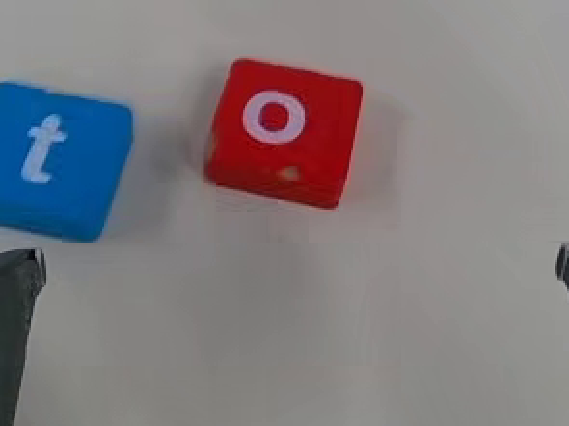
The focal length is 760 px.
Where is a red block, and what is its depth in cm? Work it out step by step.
Location: (284, 120)
Edge pixels: (215, 118), (351, 146)
Span in the image = √((351 - 215)² + (146 - 118)²) = 139 px
Physical span ≈ 3.0 cm
Depth = focal length × physical span / span in the image = 760 × 3.0 / 139 = 16.4 cm
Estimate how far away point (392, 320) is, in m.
0.152
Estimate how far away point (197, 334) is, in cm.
14.7
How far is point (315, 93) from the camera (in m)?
0.169
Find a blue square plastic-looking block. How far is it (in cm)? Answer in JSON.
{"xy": [43, 159], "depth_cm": 15.5}
